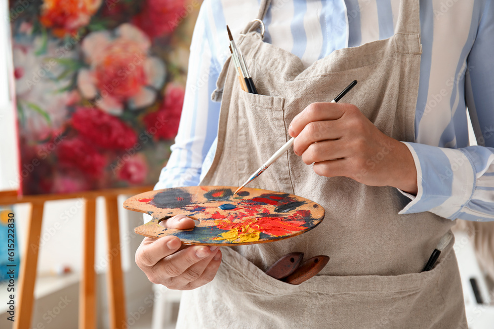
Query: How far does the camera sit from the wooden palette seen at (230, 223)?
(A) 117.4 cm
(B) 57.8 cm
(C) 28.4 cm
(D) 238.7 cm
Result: B
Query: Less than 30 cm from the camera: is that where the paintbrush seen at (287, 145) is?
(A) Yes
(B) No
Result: B
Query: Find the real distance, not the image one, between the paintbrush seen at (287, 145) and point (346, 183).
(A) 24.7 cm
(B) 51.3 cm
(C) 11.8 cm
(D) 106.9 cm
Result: C
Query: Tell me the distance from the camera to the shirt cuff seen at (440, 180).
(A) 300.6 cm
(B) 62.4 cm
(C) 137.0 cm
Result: B
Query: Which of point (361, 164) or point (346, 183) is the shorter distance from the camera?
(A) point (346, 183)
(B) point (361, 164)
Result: B
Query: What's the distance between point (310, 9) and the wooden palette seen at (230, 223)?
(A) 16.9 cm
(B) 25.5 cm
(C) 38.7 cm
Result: C
